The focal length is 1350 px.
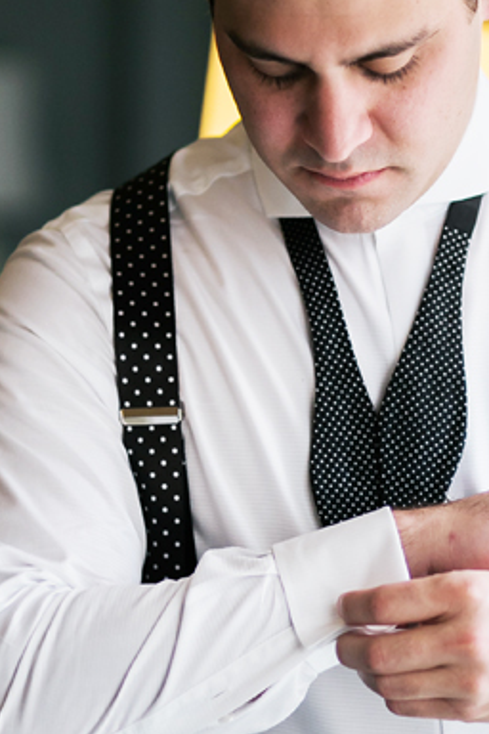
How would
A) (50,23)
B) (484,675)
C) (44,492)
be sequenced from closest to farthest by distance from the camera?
(484,675), (44,492), (50,23)

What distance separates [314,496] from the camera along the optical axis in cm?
111

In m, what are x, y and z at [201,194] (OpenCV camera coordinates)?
(-0.04, -0.15, 1.22)

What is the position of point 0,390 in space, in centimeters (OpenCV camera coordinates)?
(-20, 2, 111)

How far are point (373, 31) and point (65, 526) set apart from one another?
17.5 inches

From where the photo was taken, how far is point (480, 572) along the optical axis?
35.8 inches

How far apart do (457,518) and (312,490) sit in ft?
0.55

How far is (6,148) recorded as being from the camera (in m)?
2.19

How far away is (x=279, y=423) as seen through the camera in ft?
3.71

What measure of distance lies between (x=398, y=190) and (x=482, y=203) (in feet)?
0.44

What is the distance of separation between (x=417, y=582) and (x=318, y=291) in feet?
1.08

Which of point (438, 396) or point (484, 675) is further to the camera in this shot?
point (438, 396)

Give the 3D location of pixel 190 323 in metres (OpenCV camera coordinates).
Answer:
(-0.05, -0.04, 1.16)

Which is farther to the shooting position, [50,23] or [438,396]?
[50,23]

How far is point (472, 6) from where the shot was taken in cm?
109

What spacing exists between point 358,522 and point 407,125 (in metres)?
0.31

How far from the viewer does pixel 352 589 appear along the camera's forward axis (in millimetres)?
967

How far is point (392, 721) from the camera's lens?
1.07 meters

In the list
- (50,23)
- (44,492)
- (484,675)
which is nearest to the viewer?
(484,675)

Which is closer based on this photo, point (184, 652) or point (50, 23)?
point (184, 652)

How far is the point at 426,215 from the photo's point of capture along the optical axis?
1187mm

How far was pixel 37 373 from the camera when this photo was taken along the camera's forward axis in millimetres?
1103

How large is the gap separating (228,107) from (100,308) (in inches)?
42.8
